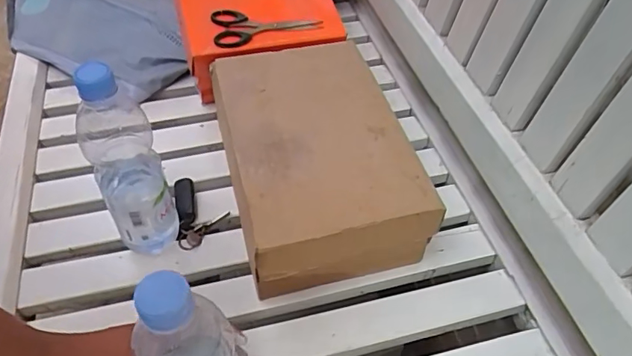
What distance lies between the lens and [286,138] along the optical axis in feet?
1.872

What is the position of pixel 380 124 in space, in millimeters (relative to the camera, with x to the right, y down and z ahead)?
(76, -63, 603)

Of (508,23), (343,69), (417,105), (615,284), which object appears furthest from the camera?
(417,105)

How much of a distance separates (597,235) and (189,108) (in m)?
0.576

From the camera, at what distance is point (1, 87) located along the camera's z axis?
4.720 ft

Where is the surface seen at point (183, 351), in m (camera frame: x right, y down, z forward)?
(-0.097, 0.127, 0.376)

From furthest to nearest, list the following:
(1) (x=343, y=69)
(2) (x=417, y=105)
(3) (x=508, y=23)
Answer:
(2) (x=417, y=105) > (1) (x=343, y=69) > (3) (x=508, y=23)

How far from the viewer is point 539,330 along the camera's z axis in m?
0.549

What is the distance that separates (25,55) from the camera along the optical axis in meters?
0.842

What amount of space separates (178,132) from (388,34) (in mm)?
404

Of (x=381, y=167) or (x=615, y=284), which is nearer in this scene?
(x=615, y=284)

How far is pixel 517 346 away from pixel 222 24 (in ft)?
1.811

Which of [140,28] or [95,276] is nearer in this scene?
[95,276]

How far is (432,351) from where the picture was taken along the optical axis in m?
0.542

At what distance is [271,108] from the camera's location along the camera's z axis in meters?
0.613

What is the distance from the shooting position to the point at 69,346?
37.5 centimetres

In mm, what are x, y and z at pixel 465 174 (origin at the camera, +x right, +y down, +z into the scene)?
(198, -4, 683)

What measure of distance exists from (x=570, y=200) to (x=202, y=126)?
50.1 cm

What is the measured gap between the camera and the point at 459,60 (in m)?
0.650

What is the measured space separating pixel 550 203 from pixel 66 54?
0.757 m

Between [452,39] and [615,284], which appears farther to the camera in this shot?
[452,39]

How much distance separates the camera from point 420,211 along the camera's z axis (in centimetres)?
52.0

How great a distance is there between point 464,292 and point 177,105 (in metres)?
0.498
